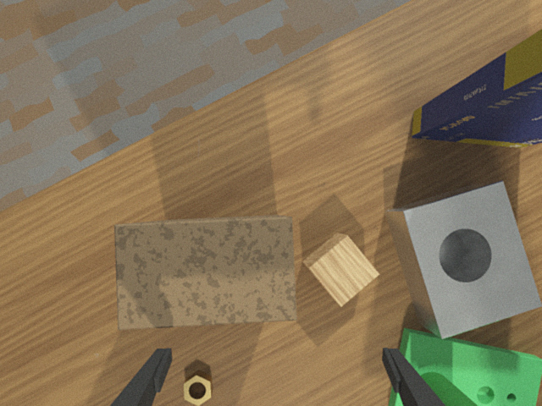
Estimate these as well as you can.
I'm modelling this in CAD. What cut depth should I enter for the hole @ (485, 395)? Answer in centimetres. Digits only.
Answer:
0.6
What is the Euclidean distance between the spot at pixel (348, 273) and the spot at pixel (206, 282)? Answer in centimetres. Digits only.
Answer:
12.3
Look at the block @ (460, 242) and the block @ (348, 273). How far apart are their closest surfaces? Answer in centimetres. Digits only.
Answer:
2.7
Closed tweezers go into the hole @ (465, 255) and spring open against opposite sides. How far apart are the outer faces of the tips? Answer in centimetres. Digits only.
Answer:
3.7
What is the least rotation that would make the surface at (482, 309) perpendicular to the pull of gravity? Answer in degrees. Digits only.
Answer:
0
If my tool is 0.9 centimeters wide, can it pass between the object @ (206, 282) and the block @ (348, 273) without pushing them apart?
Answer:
Yes
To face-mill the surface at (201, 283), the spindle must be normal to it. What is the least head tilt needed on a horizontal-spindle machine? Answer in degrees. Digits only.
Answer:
90
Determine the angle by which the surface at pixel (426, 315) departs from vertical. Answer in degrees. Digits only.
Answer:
0
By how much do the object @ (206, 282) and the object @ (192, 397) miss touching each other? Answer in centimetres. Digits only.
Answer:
6.8
